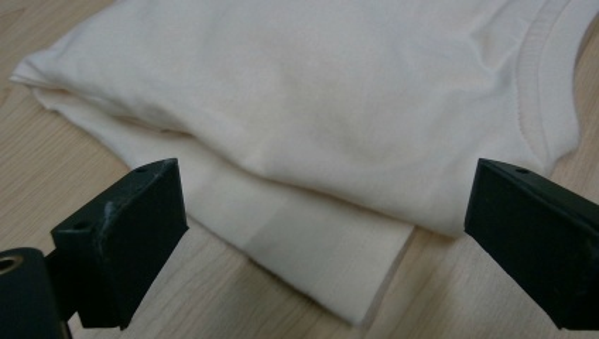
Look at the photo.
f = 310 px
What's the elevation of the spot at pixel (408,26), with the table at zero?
0 centimeters
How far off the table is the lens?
12 centimeters
